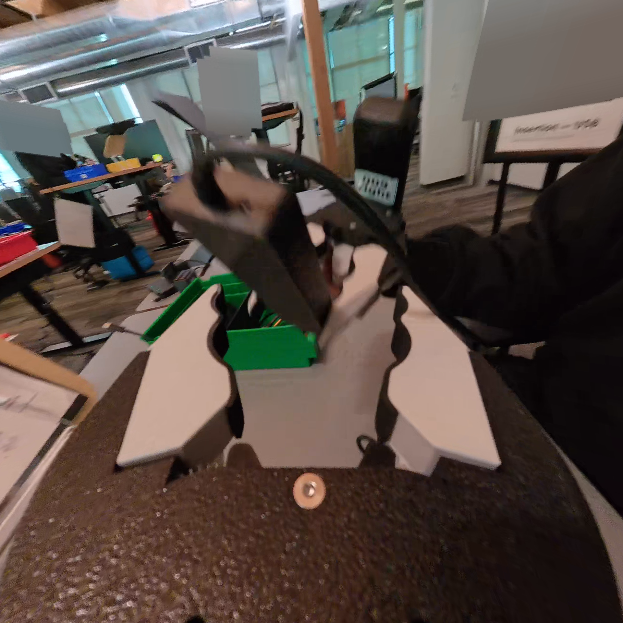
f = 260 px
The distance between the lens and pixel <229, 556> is 4 cm.
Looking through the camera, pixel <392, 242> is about 11 cm away.
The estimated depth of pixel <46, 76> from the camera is 446 cm.
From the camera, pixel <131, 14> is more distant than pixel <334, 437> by 350 cm.
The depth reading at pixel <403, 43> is 387 cm.
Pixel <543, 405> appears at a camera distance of 33 cm.
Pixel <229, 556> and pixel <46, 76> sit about 751 cm from each other.
